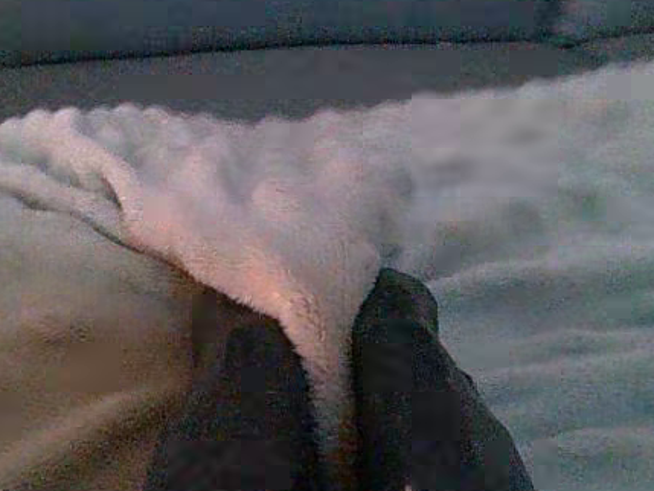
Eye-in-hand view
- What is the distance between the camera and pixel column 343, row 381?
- Approximately 0.067 m.
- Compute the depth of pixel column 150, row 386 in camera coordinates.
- Approximately 0.086 m.
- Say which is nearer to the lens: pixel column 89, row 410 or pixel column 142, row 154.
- Pixel column 89, row 410.
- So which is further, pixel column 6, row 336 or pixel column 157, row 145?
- Pixel column 157, row 145.
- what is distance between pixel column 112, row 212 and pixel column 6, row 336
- Approximately 0.029 m.
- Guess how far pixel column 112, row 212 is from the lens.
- Approximately 0.105 m.
